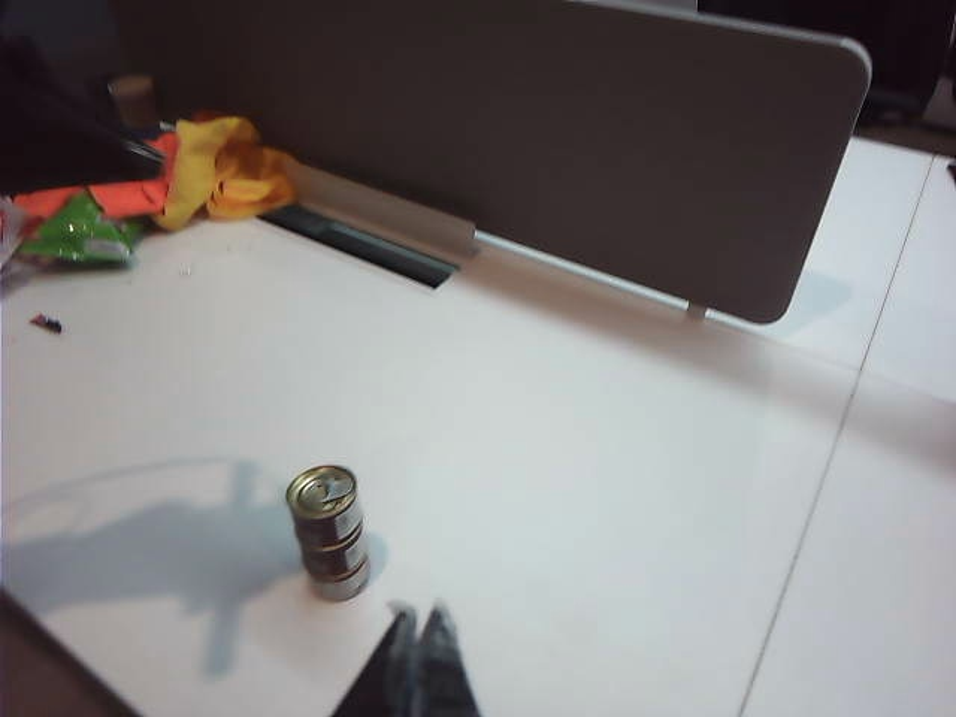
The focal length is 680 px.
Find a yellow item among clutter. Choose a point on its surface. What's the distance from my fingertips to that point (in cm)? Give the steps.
Where the fingertips would meet: pixel (423, 620), depth ≈ 9.6 cm
Yellow item among clutter: pixel (224, 171), depth ≈ 104.5 cm
Ahead = object depth - fingertip depth = 104.5 - 9.6 = 94.9 cm
Right of the fingertips ≈ -39.2 cm
Down from the fingertips ≈ -32.1 cm
Distance = √(ahead² + right² + down²) = √(94.9² + (-39.2)² + (-32.1)²) = 107.6 cm
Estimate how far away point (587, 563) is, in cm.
60.0
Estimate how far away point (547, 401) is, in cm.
75.7
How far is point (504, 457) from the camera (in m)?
0.693
